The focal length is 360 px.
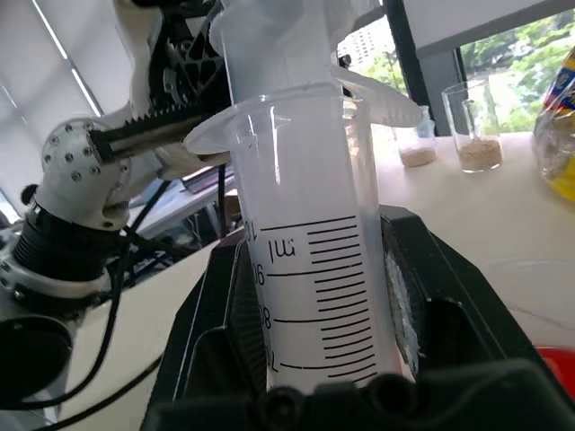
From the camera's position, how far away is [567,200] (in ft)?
1.240

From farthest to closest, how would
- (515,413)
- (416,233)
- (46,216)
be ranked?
1. (46,216)
2. (416,233)
3. (515,413)

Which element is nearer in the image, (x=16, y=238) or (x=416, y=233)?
(x=416, y=233)

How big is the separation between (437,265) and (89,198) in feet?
0.676

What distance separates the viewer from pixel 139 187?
0.739ft

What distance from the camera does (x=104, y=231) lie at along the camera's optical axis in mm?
231

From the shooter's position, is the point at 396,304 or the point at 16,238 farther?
the point at 16,238

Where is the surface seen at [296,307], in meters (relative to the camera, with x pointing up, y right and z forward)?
(-0.020, 0.003, 0.079)

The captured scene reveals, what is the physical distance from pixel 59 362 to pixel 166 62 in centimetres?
22.0

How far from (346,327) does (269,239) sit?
0.026 metres

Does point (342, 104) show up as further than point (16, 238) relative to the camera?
No

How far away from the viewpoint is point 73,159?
7.81 inches

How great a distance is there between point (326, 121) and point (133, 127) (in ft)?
0.210

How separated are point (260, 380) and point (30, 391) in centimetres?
24.9

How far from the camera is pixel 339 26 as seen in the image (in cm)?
8.1

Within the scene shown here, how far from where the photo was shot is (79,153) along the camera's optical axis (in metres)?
0.198

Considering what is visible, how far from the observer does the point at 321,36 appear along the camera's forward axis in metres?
0.079

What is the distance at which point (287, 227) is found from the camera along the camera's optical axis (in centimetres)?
7.7

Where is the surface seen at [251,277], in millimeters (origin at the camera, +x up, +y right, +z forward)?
(-14, -7, 82)

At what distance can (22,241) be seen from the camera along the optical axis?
216 mm

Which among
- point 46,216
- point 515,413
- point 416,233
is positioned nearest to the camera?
point 515,413

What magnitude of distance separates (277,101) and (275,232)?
0.095ft

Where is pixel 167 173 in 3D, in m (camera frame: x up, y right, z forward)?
(0.026, -0.072, 0.222)
